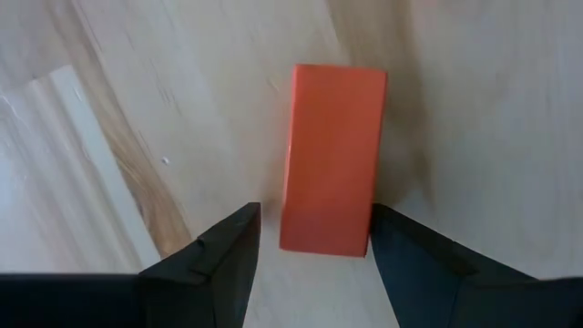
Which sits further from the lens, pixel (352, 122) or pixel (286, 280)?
pixel (286, 280)
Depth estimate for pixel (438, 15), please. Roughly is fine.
0.10 m
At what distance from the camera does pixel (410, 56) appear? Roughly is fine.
0.10 m
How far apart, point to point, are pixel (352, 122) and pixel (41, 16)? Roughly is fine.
0.12 m
